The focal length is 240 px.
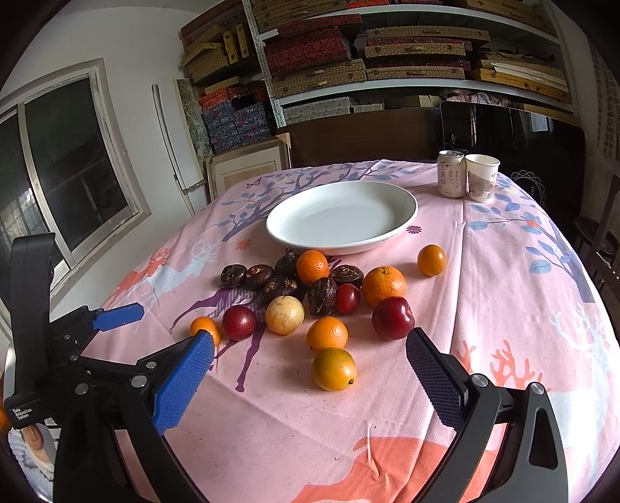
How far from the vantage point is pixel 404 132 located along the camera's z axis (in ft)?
3.392

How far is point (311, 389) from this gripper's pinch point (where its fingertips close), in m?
0.093

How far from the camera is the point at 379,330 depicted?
0.207m

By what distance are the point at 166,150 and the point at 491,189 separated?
1662 mm

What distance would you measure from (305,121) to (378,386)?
1376mm

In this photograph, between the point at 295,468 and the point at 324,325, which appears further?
the point at 324,325

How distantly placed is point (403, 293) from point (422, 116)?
1160mm

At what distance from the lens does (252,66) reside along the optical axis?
1195 mm

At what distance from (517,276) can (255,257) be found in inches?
15.32

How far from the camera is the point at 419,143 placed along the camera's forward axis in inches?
40.75

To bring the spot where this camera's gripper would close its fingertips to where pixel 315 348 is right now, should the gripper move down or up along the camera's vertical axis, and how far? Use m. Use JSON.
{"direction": "down", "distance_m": 0.039}

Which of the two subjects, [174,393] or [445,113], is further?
[445,113]

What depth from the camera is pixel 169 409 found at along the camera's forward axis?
2.38 inches

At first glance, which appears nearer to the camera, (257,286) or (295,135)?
(257,286)

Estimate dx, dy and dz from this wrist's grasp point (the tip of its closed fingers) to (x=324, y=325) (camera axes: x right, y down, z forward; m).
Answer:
(0.010, 0.018, 0.078)

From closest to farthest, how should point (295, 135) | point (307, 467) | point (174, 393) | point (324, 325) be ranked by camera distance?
point (174, 393), point (307, 467), point (324, 325), point (295, 135)

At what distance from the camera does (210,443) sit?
0.491 feet

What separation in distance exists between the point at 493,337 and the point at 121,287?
626mm

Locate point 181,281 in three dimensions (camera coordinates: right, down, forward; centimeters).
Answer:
(-23.3, 3.1, 37.9)

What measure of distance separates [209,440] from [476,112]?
137.7 cm

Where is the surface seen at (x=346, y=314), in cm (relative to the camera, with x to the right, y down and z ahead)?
(3.7, 5.5, 25.3)

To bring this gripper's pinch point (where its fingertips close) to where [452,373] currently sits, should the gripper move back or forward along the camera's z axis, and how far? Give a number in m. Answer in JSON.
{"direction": "back", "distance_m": 0.058}

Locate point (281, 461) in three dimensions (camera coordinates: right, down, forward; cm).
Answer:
(-2.3, 15.0, 13.4)

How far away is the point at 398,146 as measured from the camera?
3.570 ft

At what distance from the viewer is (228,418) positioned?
0.562 ft

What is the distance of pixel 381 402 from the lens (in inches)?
6.38

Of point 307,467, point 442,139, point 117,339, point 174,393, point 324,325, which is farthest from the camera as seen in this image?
point 442,139
